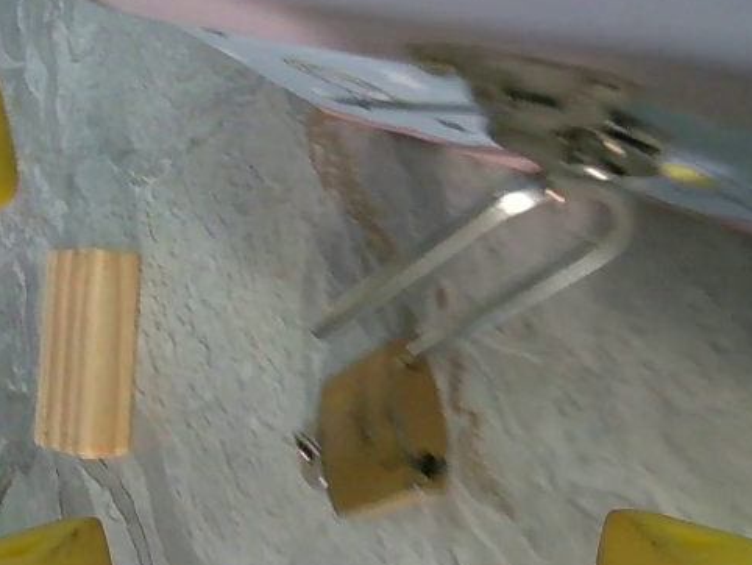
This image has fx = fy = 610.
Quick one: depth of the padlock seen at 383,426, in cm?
about 11.5 cm
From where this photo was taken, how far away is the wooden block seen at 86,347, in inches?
about 6.9 in
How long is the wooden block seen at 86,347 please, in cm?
about 5.9 cm
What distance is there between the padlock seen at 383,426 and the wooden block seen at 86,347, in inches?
about 4.0 in
